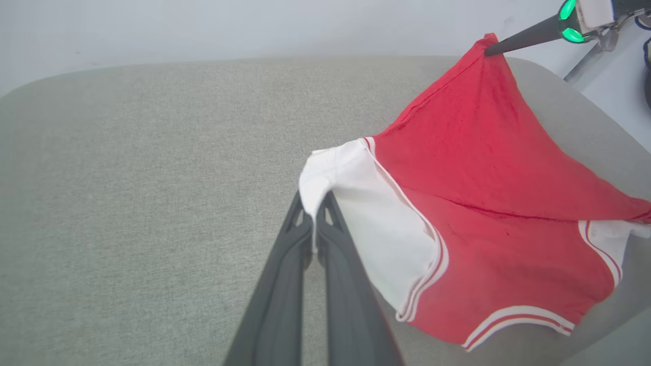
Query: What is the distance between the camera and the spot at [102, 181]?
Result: roughly 9.9 inches
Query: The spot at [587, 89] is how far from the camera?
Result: roughly 39.1 inches
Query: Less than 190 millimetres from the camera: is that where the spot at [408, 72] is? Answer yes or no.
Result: no
